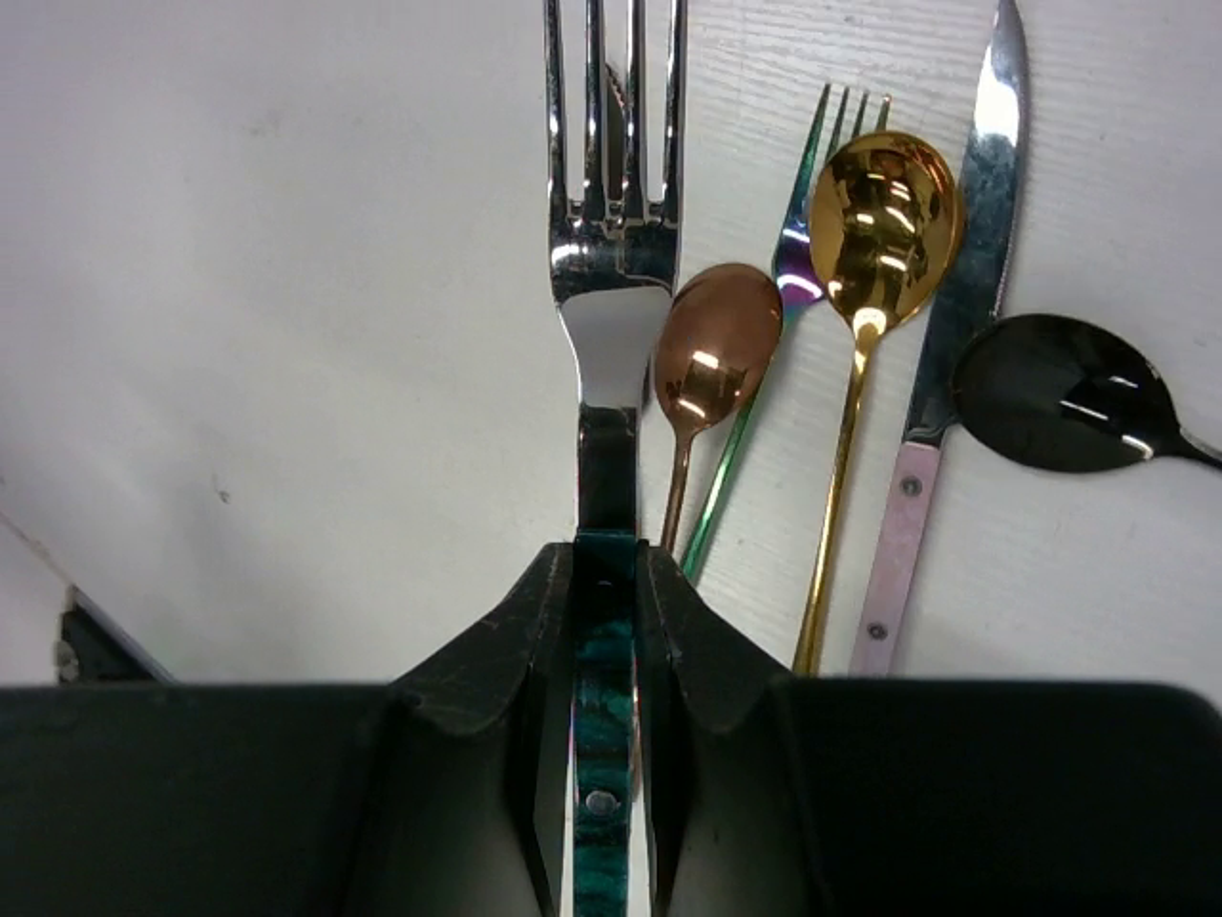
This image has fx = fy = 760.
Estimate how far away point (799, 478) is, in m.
0.239
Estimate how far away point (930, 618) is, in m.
0.224
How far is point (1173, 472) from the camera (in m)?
0.189
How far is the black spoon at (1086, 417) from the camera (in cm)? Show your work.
Physical span ≈ 3.8 cm
Edge pixels: (1086, 323), (1086, 472)
Apparent span = 472 - 323 = 149 px
Distance from the camera = focal length * physical span / apparent span = 760 * 3.8 / 149 = 19.4 cm
